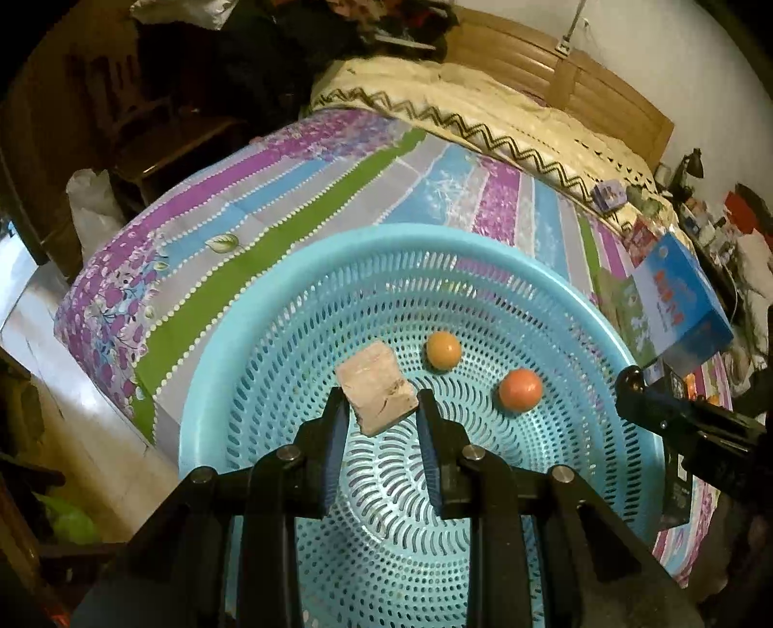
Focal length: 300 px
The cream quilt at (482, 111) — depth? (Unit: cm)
66.9 centimetres
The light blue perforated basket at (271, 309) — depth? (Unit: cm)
16.8 centimetres
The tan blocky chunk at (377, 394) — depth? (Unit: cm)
11.1 centimetres
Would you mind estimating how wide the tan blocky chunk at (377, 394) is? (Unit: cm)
2.3 centimetres
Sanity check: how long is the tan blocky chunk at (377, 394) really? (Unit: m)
0.033 metres
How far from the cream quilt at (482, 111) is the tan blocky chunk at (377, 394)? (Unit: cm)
89.5 centimetres
